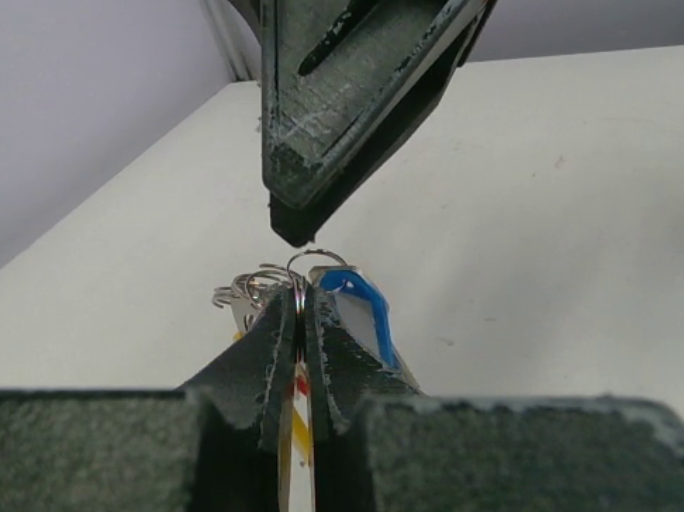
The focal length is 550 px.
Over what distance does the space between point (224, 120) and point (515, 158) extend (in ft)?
1.35

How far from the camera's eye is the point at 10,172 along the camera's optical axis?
61.2 cm

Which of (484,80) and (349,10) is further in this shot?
(484,80)

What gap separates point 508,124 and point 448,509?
52.6cm

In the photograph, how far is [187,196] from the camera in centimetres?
59.2

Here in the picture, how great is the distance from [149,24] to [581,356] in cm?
70.1

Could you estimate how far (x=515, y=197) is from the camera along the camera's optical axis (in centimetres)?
43.4

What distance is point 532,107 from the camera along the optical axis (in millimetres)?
527

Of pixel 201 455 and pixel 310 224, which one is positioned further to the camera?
pixel 310 224

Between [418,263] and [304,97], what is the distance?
0.28 meters

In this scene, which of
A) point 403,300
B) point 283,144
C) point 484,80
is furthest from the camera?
point 484,80

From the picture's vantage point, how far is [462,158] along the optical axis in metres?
0.50

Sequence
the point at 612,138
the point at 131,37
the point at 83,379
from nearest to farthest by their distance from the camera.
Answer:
the point at 83,379 < the point at 612,138 < the point at 131,37

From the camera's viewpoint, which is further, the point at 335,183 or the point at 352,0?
the point at 335,183

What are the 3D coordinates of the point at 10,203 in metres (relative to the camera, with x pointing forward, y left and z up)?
(0.616, 0.388, 0.061)

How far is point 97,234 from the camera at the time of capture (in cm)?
58.6

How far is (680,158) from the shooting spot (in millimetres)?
414

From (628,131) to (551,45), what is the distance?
236 mm

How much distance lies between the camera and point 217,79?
0.86 m

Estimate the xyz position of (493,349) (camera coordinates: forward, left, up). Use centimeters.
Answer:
(33.3, -8.8, -5.5)

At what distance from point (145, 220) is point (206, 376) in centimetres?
53.3

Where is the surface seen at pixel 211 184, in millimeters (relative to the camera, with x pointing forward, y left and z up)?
(595, 143, 78)

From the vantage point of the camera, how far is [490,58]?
686 mm
